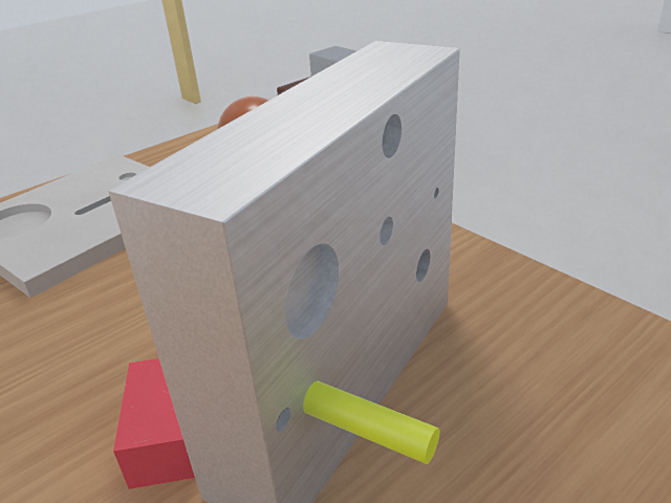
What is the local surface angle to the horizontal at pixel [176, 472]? About 90°
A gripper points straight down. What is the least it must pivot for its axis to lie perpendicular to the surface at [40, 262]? About 0°
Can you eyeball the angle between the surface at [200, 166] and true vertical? About 90°
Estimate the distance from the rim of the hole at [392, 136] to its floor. About 0.7cm
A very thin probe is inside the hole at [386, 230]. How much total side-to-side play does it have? About 1.3cm
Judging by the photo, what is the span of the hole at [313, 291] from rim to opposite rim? About 3.7cm
